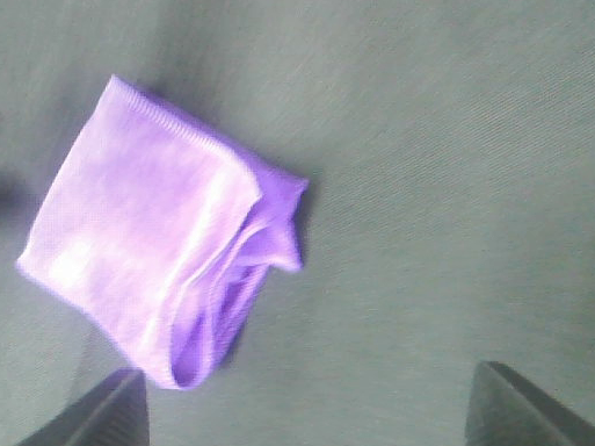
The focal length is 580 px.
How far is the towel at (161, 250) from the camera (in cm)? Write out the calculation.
Actual size ≈ 15.2 cm
Endpoints: (111, 340), (224, 139)
Apparent size = √((224 − 111)² + (340 − 139)²) = 231 px
Distance from the camera = focal length × actual size ÷ apparent size = 580 × 15.2 ÷ 231 = 38.2 cm
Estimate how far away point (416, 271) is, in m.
0.35
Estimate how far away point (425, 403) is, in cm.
34.7
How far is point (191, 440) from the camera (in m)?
0.39
